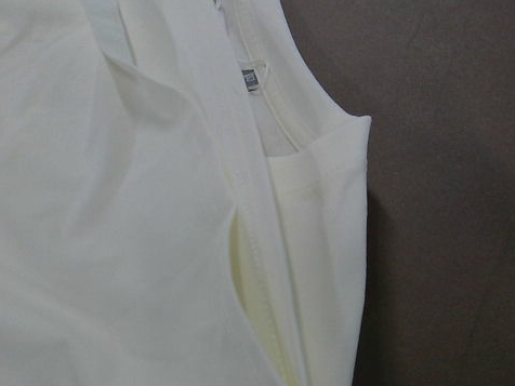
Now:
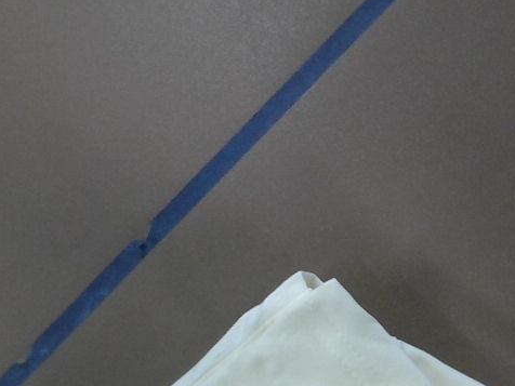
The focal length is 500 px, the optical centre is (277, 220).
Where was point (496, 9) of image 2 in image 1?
out of view
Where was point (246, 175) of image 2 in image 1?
out of view
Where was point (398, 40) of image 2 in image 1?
out of view
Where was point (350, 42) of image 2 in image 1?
out of view
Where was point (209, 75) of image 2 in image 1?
out of view
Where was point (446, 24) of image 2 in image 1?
out of view
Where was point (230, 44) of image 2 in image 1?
out of view
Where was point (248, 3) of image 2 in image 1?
out of view
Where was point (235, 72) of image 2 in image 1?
out of view
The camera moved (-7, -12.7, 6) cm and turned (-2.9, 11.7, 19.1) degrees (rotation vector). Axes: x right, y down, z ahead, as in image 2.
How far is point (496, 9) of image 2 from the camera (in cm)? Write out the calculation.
Match in image 1: out of view, so can't triangulate
Depth ≈ 20.9 cm
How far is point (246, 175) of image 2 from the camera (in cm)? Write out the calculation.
Match in image 1: out of view, so can't triangulate
Depth ≈ 22.0 cm
